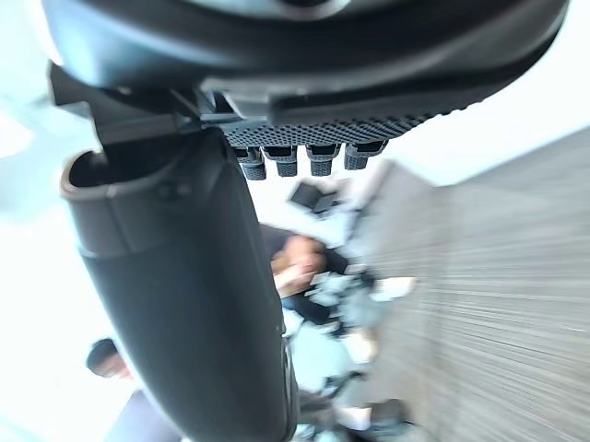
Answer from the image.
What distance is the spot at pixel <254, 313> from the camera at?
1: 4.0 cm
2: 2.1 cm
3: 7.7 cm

3: 7.7 cm

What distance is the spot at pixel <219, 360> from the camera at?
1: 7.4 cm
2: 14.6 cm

1: 7.4 cm

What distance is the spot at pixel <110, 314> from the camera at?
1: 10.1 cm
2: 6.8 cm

2: 6.8 cm

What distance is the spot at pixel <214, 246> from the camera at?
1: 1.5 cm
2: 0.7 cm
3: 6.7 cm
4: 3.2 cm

3: 6.7 cm

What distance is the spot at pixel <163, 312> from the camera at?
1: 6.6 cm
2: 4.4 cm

1: 6.6 cm

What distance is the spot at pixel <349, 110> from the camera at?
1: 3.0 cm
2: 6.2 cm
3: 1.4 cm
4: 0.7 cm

2: 6.2 cm

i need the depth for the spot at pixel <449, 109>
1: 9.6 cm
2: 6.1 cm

2: 6.1 cm

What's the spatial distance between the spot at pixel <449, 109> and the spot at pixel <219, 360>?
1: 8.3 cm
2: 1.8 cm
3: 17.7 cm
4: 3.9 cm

1: 8.3 cm

